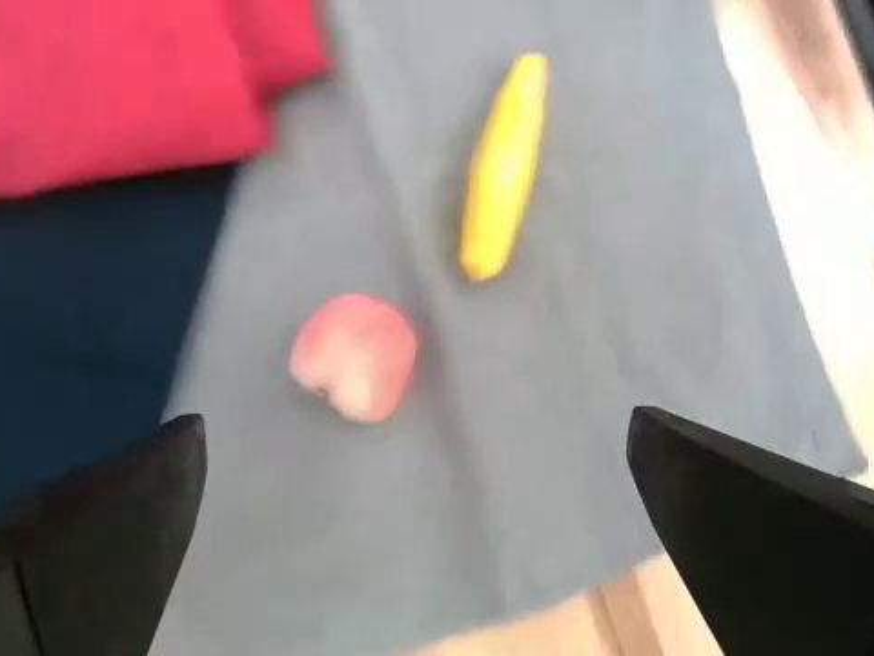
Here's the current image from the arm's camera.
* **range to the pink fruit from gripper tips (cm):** 4.4
